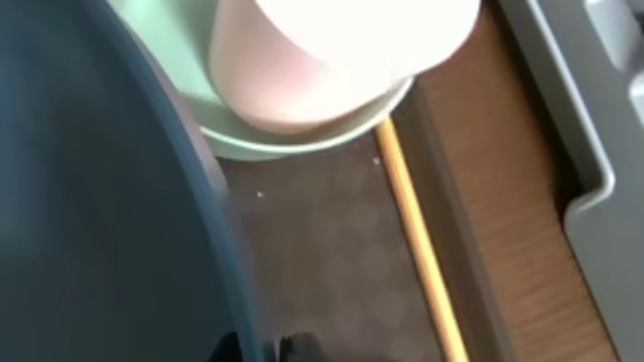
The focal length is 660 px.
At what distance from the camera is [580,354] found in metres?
0.280

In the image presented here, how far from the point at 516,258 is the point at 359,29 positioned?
14.0 centimetres

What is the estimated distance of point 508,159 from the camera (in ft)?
0.958

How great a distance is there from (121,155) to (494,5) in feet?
0.797

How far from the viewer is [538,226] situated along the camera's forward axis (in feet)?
0.947

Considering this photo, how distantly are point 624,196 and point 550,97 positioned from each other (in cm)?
5.6

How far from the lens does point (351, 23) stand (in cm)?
18.2

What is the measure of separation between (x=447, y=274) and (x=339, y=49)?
12.0cm

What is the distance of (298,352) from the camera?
83mm

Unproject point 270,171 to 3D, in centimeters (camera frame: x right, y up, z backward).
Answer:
(-2.1, 0.4, -25.4)

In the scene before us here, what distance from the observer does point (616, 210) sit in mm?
270

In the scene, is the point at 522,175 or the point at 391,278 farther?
the point at 522,175

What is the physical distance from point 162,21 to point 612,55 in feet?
0.565

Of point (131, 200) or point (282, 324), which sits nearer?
point (131, 200)

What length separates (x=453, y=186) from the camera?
277 mm

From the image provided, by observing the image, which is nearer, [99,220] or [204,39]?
[99,220]

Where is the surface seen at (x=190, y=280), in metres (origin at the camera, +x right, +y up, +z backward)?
(-0.023, -0.017, -0.114)

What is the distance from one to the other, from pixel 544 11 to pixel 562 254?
103 mm

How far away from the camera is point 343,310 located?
0.814 feet

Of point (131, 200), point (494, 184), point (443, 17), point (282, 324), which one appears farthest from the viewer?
point (494, 184)

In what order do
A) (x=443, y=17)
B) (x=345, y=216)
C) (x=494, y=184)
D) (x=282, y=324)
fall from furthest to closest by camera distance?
(x=494, y=184) → (x=345, y=216) → (x=282, y=324) → (x=443, y=17)

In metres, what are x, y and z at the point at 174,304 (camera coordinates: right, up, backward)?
(-0.027, -0.022, -0.117)

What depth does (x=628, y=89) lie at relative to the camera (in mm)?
252
